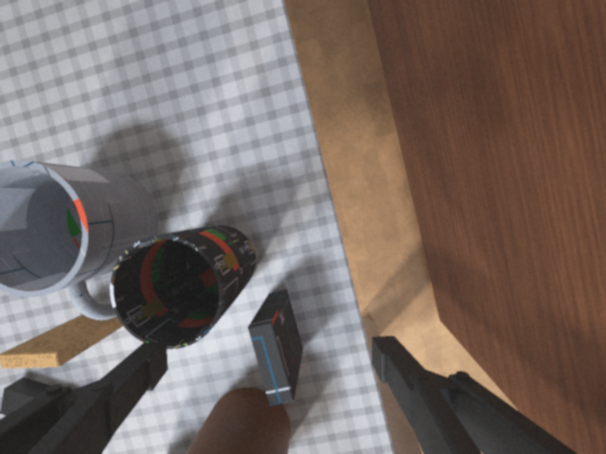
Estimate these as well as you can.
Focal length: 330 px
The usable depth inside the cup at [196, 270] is 0.08m.
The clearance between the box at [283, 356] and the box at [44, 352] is 0.12m.
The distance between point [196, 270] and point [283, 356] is 0.10m.
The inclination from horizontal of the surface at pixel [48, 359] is 0 degrees.
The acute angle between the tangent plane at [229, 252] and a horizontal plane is 89 degrees.
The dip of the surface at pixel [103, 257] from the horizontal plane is 90 degrees.
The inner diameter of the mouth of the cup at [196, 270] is 0.06m.
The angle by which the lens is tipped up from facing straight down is 7 degrees.
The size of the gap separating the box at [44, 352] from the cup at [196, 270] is 0.07m.
